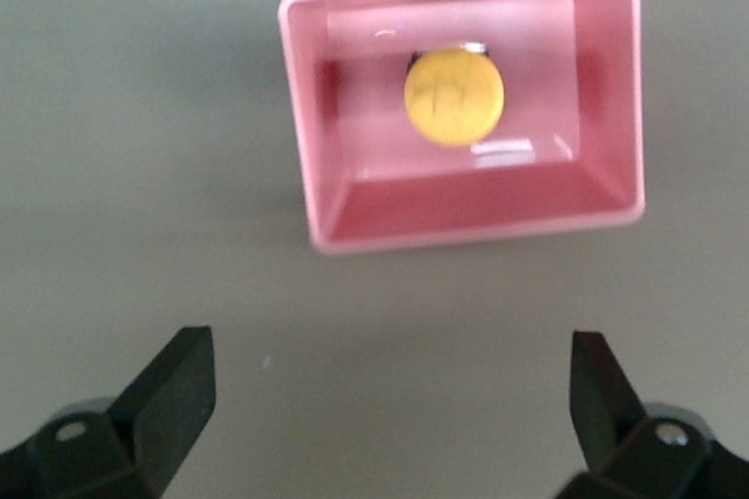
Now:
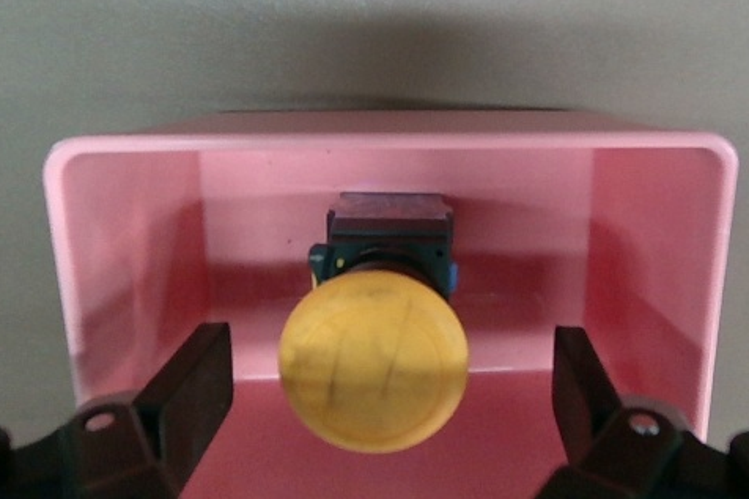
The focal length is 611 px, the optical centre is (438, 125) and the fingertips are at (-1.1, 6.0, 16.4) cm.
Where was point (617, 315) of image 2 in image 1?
[596, 107]
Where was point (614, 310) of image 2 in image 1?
[594, 105]
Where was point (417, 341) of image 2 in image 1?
[476, 77]
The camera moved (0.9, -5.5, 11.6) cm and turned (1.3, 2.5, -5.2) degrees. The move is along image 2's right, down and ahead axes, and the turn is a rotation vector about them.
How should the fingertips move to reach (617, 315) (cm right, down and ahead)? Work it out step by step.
Match in image 1: (596, 107)
Lens distortion: small
Without the rotation = (596, 107) rotated by (-1.3, -2.5, 5.2) degrees = (568, 134)
Parallax in y = 134 - 315 = -181 px
Pixels from centre = 134 - 125 = 9 px
Depth = (focal length * move down - pixels from centre * move ahead) / parallax = (611 * (-5.5) - 9 * 11.6) / (-181) = (-3360.5 - 104.4) / (-181) = -3464.9 / (-181) = 19.1 cm
Right of the camera = (x - centre x) * depth / focal length = (617 - 438) * 19.1 / 611 = 5.6 cm
Down from the camera = (y - centre y) * depth / focal length = (315 - 125) * 19.1 / 611 = 5.9 cm
From the fingertips = (right, down, depth) - fingertips = (5.6, 5.9, 19.1) - (-1.1, 6.0, 16.4) = (6.7, -0.1, 2.7) cm
Between the fingers? no
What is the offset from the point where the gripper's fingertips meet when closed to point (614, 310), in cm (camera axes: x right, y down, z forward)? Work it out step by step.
Match in image 1: (594, 105)
Lens distortion: small
Without the rotation = (594, 105) rotated by (-1.3, -2.5, 5.2) degrees = (566, 132)
Parallax in y = 132 - 310 = -178 px
Pixels from centre = 132 - 125 = 7 px
Depth = (focal length * move down - pixels from centre * move ahead) / parallax = (611 * (-5.5) - 7 * 11.6) / (-178) = (-3360.5 - 81.2) / (-178) = -3441.7 / (-178) = 19.3 cm
Right of the camera = (x - centre x) * depth / focal length = (614 - 438) * 19.3 / 611 = 5.6 cm
Down from the camera = (y - centre y) * depth / focal length = (310 - 125) * 19.3 / 611 = 5.8 cm
From the fingertips = (right, down, depth) - fingertips = (5.6, 5.8, 19.3) - (-1.1, 6.0, 16.4) = (6.7, -0.2, 2.9) cm
Between the fingers? no
